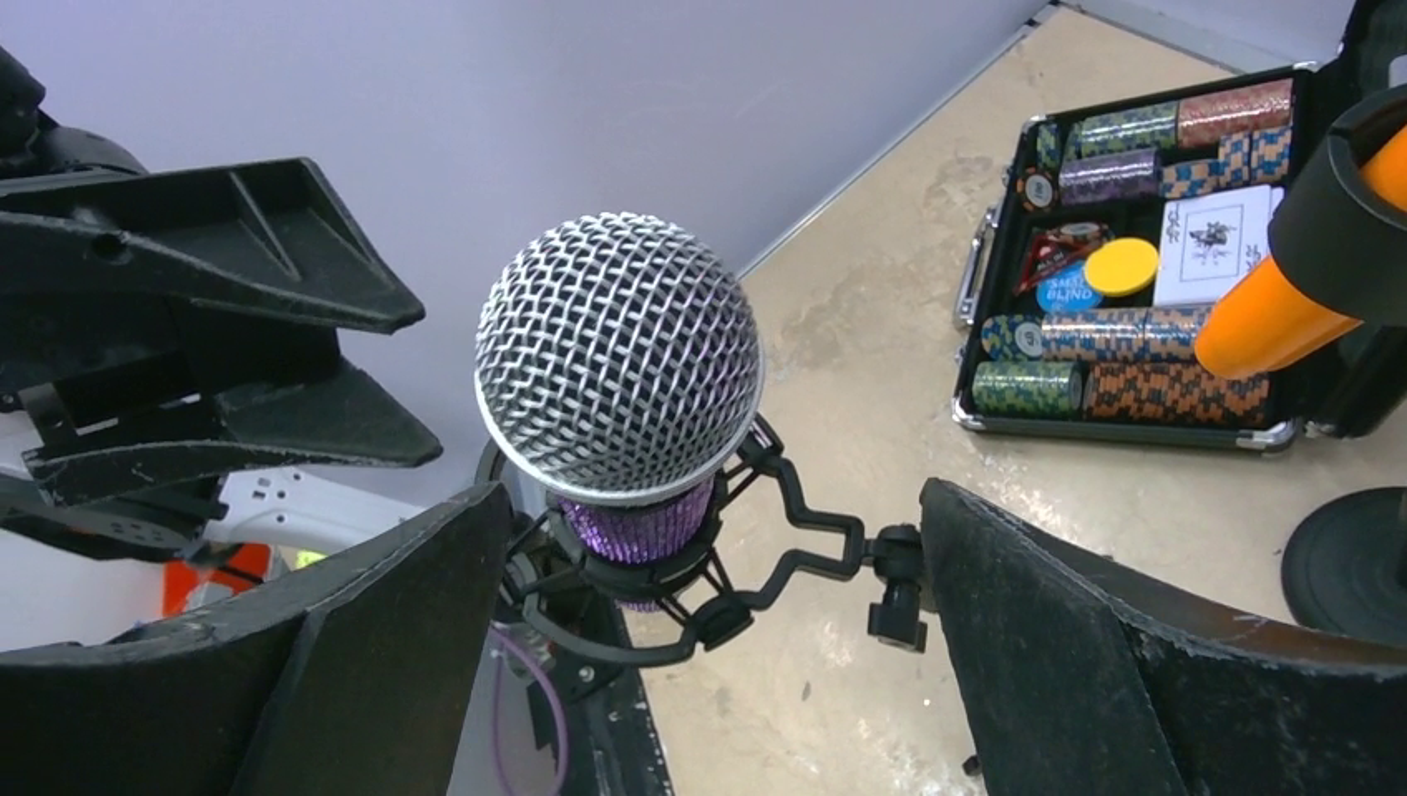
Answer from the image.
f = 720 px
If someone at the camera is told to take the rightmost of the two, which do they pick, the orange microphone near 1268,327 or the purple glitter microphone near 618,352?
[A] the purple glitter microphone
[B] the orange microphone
B
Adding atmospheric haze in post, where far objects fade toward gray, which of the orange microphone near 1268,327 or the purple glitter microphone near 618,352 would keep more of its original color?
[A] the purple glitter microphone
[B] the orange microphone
A
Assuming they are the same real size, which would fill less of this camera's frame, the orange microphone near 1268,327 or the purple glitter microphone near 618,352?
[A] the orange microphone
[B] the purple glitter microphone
A
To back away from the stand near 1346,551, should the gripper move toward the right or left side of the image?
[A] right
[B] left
B
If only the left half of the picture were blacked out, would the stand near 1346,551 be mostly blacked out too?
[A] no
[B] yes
A
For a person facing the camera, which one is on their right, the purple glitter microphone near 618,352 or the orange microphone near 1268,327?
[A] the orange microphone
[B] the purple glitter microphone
B
